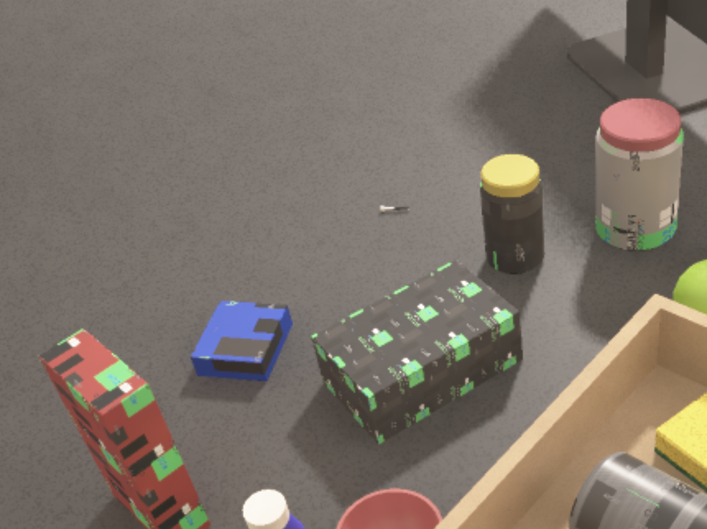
Compute the depth of the point at (589, 281) in camera coordinates. Reply in plain English. The distance between the lens and the point at (589, 281) is 101 centimeters.
For this photo, is the point at (30, 281) or the box at pixel (418, 349) closer to the camera? Reply in plain English. From the camera's viewpoint, the closer of the point at (30, 281) and the box at pixel (418, 349) is the box at pixel (418, 349).
Compute the depth of the point at (472, 372) in camera coordinates. Reply in plain English. Measured from the camera, the point at (472, 372) is 91 centimeters away.
Say how far the box at pixel (418, 349) is from the point at (30, 281). Reply in plain English. In the real scene, the box at pixel (418, 349) and the point at (30, 281) are separated by 51 centimeters, point to point.
Which is nearest the camera out of the point at (28, 188) and the point at (347, 273)? Reply in plain English. Of the point at (28, 188) and the point at (347, 273), the shallower in depth is the point at (347, 273).
How far apart, point to point, are the point at (28, 188) and the point at (387, 511)? Reply in plain English. The point at (28, 188) and the point at (387, 511) sit about 73 centimeters from each other.
